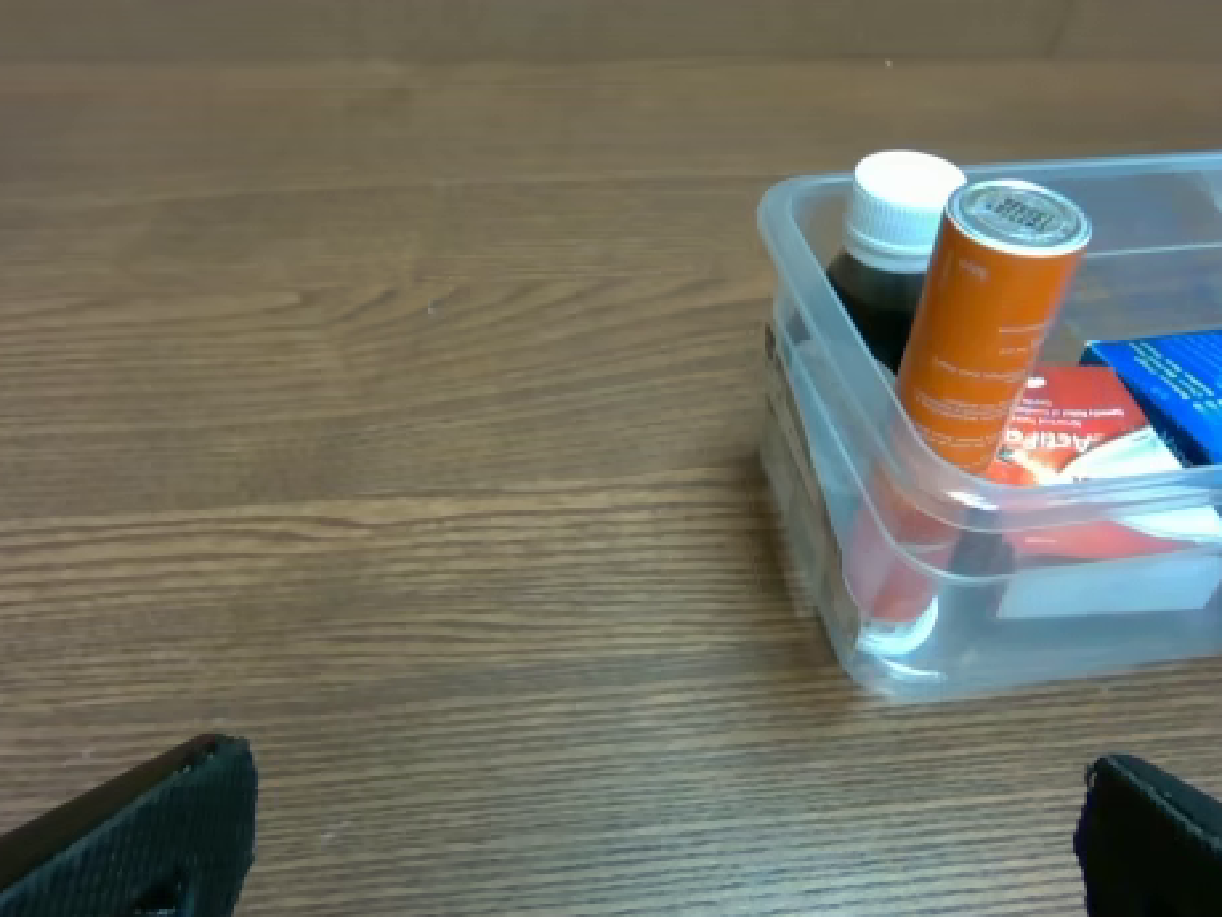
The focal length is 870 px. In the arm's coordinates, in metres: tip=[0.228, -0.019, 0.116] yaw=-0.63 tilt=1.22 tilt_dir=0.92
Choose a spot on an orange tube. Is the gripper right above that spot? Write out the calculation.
Orange tube: at (981, 333)
Where the gripper would land: below the image
Gap right in the image: about 0.065 m
Gap up in the image: about 0.103 m
Image right, in the arm's axes = (cos(yaw), sin(yaw)) = (cos(-0.63), sin(-0.63)) = (0.808, -0.589)
Image up, in the arm's axes = (-sin(yaw), cos(yaw)) = (0.589, 0.808)
Move = gap right * image right + gap up * image up = 0.065 * (0.808, -0.589) + 0.103 * (0.589, 0.808) = (0.113, 0.045) m
Goal = tip + move = (0.228, -0.019) + (0.113, 0.045) = (0.341, 0.026) m
Distance to move = sqrt(0.113^2 + 0.045^2) = 0.122 m
Lined up (within 0.02 m)? 0.122 >= 0.02, so no
